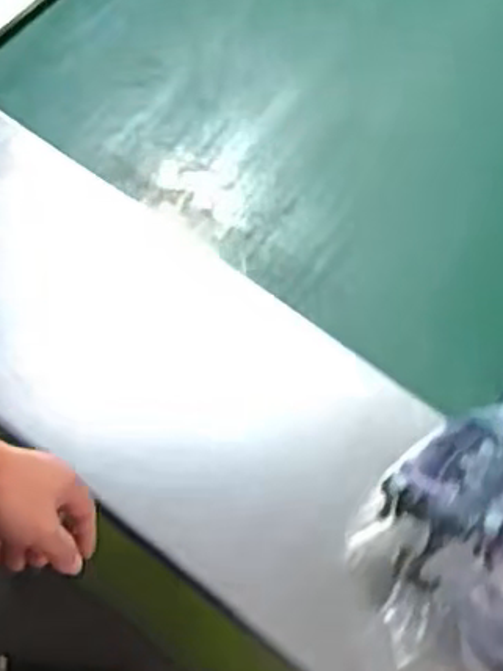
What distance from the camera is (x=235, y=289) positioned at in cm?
94.6

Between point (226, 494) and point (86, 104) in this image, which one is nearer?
point (226, 494)

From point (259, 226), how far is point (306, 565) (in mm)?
343

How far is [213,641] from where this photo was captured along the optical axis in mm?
1456

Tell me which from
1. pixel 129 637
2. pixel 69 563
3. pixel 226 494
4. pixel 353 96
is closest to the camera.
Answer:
pixel 69 563

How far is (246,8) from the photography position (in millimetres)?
1109

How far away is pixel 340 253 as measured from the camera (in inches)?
39.32

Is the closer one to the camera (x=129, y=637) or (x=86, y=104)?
(x=86, y=104)

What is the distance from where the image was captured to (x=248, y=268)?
977mm

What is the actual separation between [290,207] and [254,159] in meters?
0.065

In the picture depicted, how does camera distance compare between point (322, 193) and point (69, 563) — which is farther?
point (322, 193)

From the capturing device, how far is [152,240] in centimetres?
96.3

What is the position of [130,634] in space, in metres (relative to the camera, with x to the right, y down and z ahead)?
(-0.174, 0.424, 1.456)

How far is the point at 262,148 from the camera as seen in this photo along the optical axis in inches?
40.22

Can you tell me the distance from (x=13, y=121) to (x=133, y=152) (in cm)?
12.7

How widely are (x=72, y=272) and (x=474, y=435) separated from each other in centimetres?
39.9

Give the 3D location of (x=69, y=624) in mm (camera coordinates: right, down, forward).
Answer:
(-261, 411, 1451)

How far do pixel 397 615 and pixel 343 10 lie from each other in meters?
0.693

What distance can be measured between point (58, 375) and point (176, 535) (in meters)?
0.183

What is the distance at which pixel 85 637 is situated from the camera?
1.451m

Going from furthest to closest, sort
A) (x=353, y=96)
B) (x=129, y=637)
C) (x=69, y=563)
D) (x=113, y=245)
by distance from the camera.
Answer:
(x=129, y=637), (x=353, y=96), (x=113, y=245), (x=69, y=563)

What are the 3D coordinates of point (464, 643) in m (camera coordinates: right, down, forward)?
(0.154, 0.222, 0.754)

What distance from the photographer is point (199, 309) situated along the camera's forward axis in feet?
3.077
